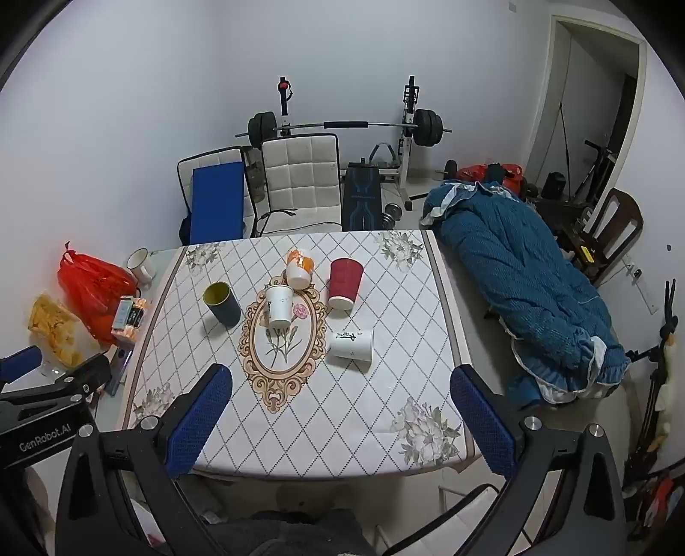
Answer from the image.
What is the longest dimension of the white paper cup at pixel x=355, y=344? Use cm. 9.1 cm
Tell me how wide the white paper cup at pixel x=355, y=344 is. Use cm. 6.1 cm
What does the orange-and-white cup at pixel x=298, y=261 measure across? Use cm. 7.1 cm
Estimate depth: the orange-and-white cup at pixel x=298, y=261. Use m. 0.681 m
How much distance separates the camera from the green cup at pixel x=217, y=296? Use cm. 61.0 cm
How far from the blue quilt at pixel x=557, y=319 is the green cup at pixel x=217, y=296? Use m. 1.340 m
